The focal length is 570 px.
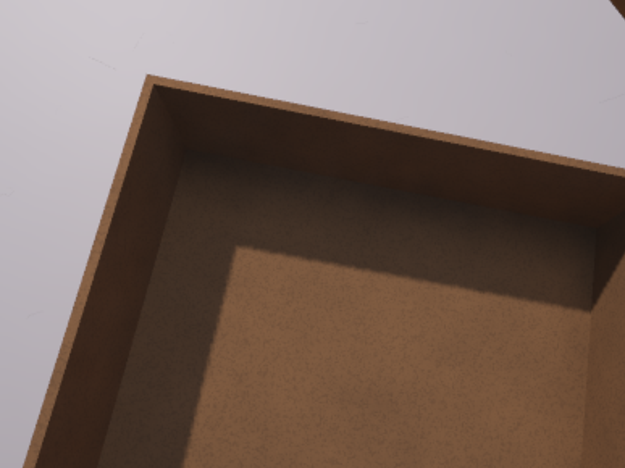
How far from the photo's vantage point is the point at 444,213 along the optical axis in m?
0.293

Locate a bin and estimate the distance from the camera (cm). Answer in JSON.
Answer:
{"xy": [348, 380], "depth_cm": 26.9}

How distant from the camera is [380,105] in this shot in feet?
1.035

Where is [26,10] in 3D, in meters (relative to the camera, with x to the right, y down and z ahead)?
(-0.154, -0.122, 0.334)

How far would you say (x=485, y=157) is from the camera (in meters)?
0.243

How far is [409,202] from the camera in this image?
0.295 metres

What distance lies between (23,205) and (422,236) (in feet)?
0.659

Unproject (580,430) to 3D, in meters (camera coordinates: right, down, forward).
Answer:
(0.130, 0.095, 0.260)

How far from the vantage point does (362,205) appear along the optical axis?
295mm

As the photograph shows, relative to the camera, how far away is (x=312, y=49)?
0.326 m

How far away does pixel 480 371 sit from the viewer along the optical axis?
26.9 cm

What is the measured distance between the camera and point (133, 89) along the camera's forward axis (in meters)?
0.319
